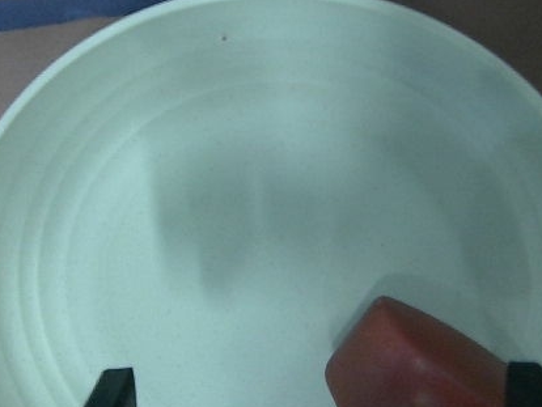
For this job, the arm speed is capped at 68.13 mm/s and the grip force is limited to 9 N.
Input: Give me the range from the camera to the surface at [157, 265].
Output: Somewhere near 20.3 centimeters.
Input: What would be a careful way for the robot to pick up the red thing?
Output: Grip it gently by its sides and lift it straight up.
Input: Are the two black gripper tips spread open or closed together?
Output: Spread open
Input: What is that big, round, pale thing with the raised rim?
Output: It is a pale greenish-white plate or shallow dish.
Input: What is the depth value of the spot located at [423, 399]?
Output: 17.9 centimeters, roughly.
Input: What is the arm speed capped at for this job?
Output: 68.13 mm/s
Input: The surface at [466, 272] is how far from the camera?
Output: Roughly 19.9 centimeters.
